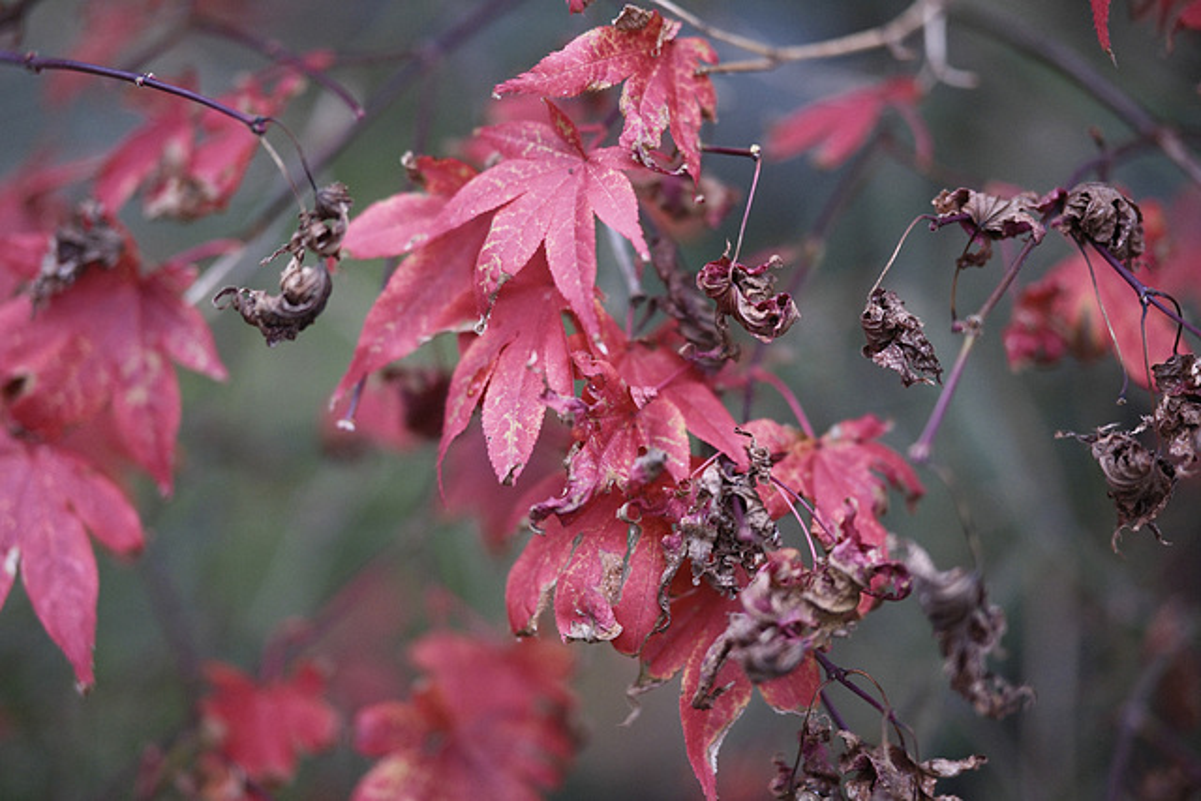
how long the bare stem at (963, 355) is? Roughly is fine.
54 mm
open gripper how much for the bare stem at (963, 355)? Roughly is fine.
2 mm
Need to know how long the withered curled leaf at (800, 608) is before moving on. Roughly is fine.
44 mm
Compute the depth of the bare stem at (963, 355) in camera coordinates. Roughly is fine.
290 mm
